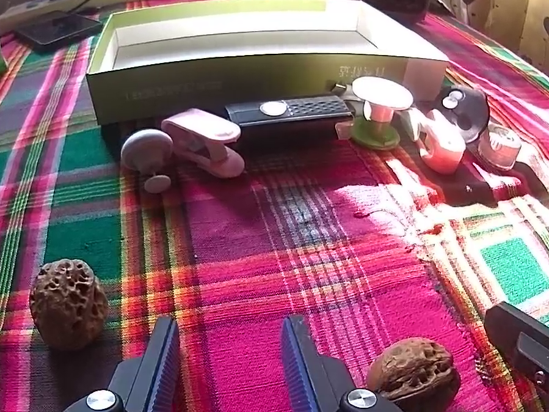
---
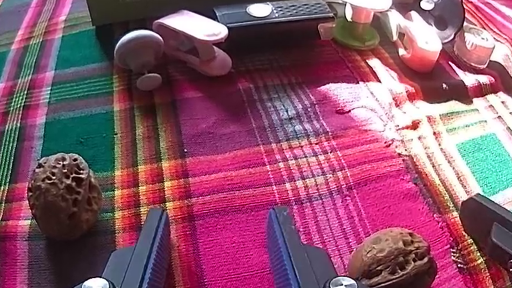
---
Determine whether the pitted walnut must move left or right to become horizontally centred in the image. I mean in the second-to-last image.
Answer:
right
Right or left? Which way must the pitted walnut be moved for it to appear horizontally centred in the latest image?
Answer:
right
